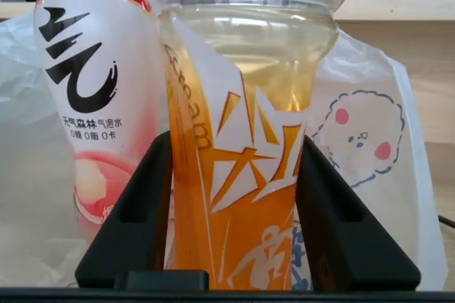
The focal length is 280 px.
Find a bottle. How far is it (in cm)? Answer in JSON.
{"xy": [95, 34], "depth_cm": 12.9}
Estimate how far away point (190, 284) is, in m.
0.06
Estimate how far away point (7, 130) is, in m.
0.23
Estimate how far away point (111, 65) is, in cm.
13.6
